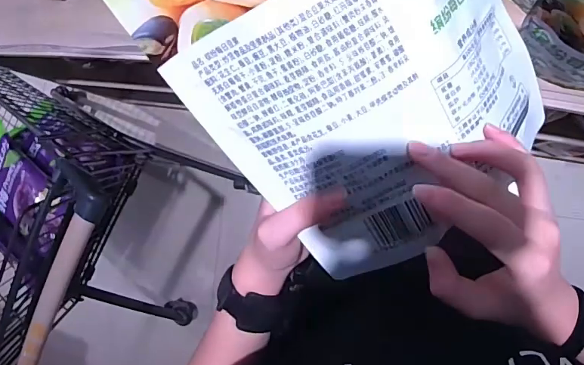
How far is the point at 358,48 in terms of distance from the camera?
22.1 centimetres

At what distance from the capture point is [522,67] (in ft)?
0.949

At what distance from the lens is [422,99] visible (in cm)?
24.3

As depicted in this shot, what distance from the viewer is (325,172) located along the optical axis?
26.7cm

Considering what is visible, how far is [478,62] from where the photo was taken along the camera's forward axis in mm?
252

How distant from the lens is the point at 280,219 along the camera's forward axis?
0.277m

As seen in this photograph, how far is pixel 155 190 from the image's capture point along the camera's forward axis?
149.0 cm

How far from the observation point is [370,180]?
10.65 inches
